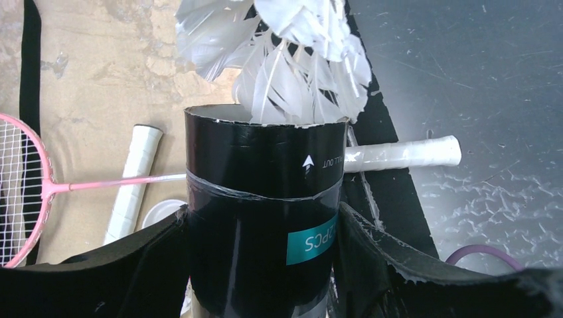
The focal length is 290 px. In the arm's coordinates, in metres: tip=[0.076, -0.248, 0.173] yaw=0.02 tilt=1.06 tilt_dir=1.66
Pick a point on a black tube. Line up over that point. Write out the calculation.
Black tube: pixel (266, 169)
Going straight down, the gripper lands at: (270, 209)
Error right in the picture ≈ 0.009 m
Error up in the picture ≈ 0.008 m
Picture right, in the arm's axes = (cos(yaw), sin(yaw)) = (cos(0.02), sin(0.02)) = (1.000, 0.020)
Picture up, in the arm's axes = (-sin(yaw), cos(yaw)) = (-0.020, 1.000)
Move = error right · picture right + error up · picture up = 0.009 · (1.000, 0.020) + 0.008 · (-0.020, 1.000) = (0.009, 0.008) m
Goal = tip + move = (0.076, -0.248) + (0.009, 0.008) = (0.085, -0.240) m
Length of the move = √(0.009² + 0.008²) = 0.012 m
Lined up to begin with (within 0.02 m)? 0.012 < 0.02, so yes
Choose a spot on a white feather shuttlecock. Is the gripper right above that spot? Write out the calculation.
White feather shuttlecock: pixel (303, 79)
Going straight down, the gripper lands at: (270, 209)
Error right in the picture ≈ 0.021 m
Error up in the picture ≈ 0.043 m
Picture right, in the arm's axes = (cos(yaw), sin(yaw)) = (cos(0.02), sin(0.02)) = (1.000, 0.020)
Picture up, in the arm's axes = (-sin(yaw), cos(yaw)) = (-0.020, 1.000)
Move = error right · picture right + error up · picture up = 0.021 · (1.000, 0.020) + 0.043 · (-0.020, 1.000) = (0.020, 0.043) m
Goal = tip + move = (0.076, -0.248) + (0.020, 0.043) = (0.096, -0.205) m
Length of the move = √(0.020² + 0.043²) = 0.047 m
Lined up (within 0.02 m)? 0.047 ≥ 0.02, so no
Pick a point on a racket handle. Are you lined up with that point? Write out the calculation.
Racket handle: pixel (437, 152)
Going straight down, the gripper lands at: (270, 209)
Error right in the picture ≈ 0.140 m
Error up in the picture ≈ 0.062 m
Picture right, in the arm's axes = (cos(yaw), sin(yaw)) = (cos(0.02), sin(0.02)) = (1.000, 0.020)
Picture up, in the arm's axes = (-sin(yaw), cos(yaw)) = (-0.020, 1.000)
Move = error right · picture right + error up · picture up = 0.140 · (1.000, 0.020) + 0.062 · (-0.020, 1.000) = (0.139, 0.065) m
Goal = tip + move = (0.076, -0.248) + (0.139, 0.065) = (0.215, -0.183) m
Length of the move = √(0.139² + 0.065²) = 0.153 m
Lined up (within 0.02 m)? 0.153 ≥ 0.02, so no
